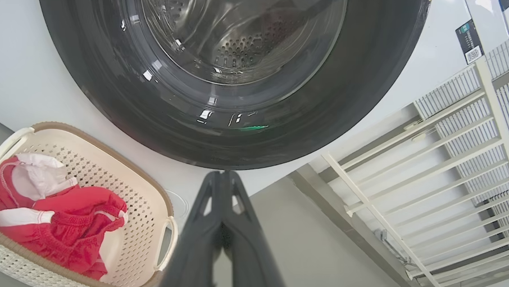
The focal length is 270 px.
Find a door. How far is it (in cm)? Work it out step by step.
Position in the image: (86, 72)
Edge pixels: (58, 53), (412, 53)
Apparent size = 412 - 58 = 354 px
True size ≈ 47.6 cm
Depth = focal length · true size / apparent size = 270 · 47.6 / 354 = 36.3 cm
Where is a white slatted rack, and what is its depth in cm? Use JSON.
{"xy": [451, 163], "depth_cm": 137.5}
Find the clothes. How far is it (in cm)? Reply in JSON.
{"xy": [58, 219], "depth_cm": 40.3}
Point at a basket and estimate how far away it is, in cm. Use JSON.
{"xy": [30, 273], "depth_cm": 37.0}
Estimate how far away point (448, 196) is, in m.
1.505
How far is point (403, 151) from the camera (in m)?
1.438
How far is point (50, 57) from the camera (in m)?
0.407
